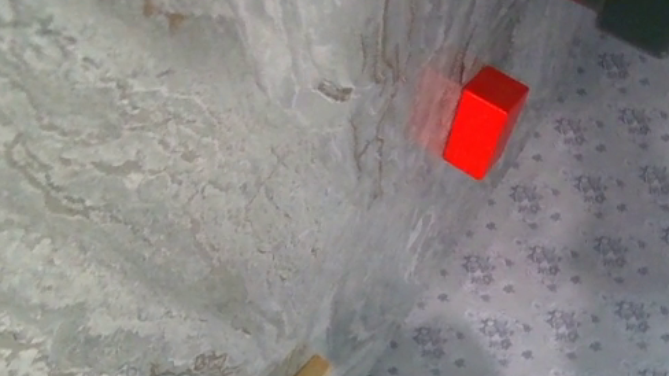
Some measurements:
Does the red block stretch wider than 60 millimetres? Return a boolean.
false
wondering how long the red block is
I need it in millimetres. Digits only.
64
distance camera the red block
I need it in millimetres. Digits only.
303
